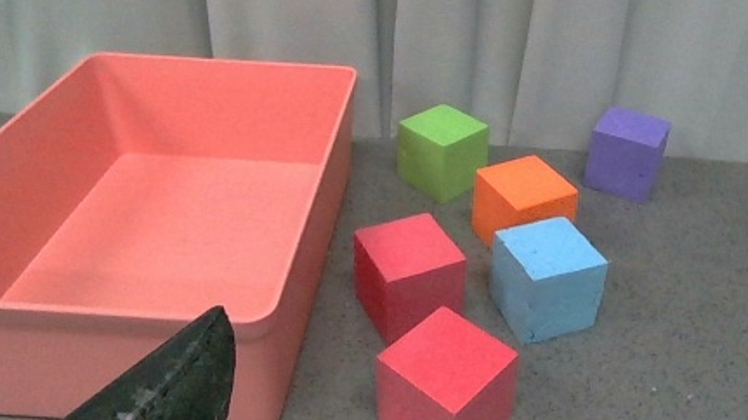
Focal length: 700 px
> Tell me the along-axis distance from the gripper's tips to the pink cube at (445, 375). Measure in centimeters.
20.9 cm
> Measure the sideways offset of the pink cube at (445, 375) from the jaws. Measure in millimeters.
left: 13 mm
